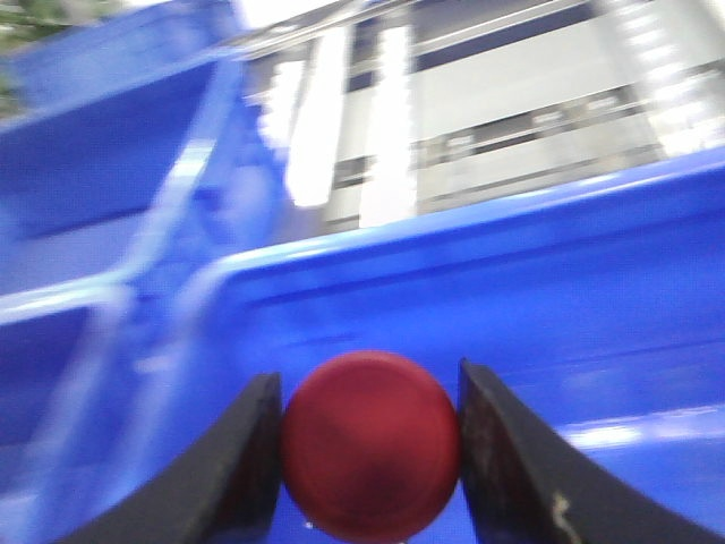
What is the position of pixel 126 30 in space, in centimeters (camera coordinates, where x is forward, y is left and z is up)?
(134.7, 55.7, 54.8)

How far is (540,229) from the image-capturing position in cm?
30.6

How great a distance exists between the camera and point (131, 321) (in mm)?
357

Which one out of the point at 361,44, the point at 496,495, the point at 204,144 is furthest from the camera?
the point at 361,44

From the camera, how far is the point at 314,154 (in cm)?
70.4

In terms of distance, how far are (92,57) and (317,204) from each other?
42.05 inches

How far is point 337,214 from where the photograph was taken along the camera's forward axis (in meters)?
0.63

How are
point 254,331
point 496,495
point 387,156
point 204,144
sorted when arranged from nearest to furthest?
point 496,495 → point 254,331 → point 204,144 → point 387,156

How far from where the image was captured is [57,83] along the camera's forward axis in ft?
4.75

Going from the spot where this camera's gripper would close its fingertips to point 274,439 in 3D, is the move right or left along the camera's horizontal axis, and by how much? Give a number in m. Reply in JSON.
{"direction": "left", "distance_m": 0.018}

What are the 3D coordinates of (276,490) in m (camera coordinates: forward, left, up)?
(0.104, 0.015, -0.043)

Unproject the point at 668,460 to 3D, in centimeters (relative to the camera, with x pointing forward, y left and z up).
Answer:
(34.2, -18.8, -12.2)

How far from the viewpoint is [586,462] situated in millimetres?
78

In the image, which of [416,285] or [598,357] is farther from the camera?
[598,357]

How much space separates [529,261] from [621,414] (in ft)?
0.43

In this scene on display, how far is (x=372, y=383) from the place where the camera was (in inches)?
4.32

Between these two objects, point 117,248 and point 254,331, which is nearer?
point 254,331

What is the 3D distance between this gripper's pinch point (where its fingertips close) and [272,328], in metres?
0.27

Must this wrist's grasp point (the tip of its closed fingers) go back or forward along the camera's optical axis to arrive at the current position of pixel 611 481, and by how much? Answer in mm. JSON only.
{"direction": "back", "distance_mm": 43}

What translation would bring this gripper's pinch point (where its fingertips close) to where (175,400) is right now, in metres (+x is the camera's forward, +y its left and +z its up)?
(0.174, 0.098, -0.041)

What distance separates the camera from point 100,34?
4.446ft

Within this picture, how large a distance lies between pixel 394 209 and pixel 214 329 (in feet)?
0.98

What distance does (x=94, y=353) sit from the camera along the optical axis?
330 millimetres

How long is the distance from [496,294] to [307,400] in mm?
255

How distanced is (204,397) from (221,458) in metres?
0.25

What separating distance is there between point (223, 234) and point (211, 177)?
5.0cm

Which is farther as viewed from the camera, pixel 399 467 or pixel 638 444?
pixel 638 444
